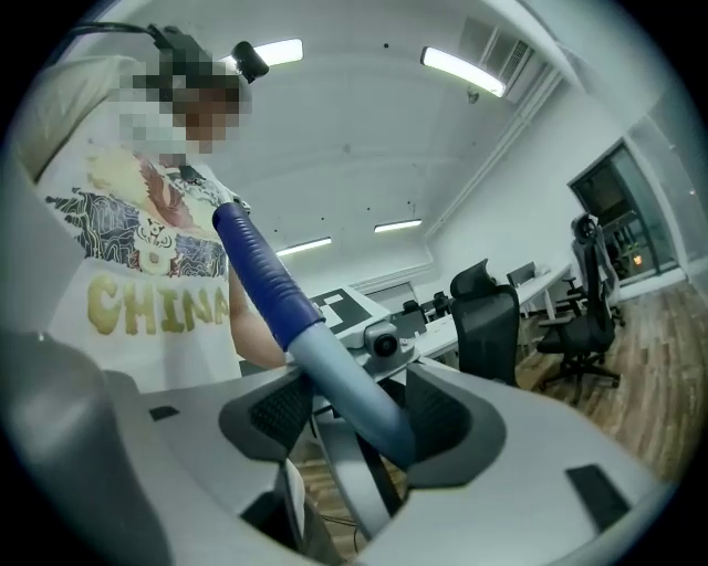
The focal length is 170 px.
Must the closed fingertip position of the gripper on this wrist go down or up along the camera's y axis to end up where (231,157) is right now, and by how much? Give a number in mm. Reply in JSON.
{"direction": "up", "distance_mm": 1983}

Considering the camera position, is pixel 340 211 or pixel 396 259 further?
pixel 396 259

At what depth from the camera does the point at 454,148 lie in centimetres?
261.5

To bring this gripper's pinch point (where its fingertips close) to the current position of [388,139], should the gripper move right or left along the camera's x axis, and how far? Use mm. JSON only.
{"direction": "right", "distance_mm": 535}

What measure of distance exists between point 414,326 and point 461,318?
825 mm

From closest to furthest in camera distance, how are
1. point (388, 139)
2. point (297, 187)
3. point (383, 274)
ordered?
point (388, 139) < point (297, 187) < point (383, 274)

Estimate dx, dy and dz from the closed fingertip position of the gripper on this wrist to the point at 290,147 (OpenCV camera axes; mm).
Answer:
(-1041, -2183, 1938)

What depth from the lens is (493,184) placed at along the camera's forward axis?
2608 millimetres

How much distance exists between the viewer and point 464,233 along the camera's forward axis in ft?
12.892

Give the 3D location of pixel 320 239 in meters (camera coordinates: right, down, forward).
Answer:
(-0.882, -1.066, 3.748)

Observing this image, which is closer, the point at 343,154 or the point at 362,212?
the point at 343,154

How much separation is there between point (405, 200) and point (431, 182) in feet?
2.680

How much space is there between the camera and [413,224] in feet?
13.360

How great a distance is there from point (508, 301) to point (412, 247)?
5.095 metres

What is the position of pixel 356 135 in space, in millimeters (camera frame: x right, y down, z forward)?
(-25, -2406, 2149)

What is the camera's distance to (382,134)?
2.212 m

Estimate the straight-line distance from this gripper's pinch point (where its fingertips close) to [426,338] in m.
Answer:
1.602

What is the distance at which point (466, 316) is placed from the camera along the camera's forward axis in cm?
94.5

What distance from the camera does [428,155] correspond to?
9.058ft

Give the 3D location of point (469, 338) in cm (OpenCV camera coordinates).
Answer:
(69.7, 33.7, 90.9)

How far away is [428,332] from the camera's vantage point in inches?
68.05

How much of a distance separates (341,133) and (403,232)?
152.65 inches

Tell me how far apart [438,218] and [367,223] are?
213.2 centimetres

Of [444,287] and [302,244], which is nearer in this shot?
[302,244]

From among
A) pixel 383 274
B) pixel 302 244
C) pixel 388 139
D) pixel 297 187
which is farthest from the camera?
pixel 383 274

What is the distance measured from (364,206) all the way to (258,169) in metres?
2.513

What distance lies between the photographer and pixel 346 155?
97.71 inches
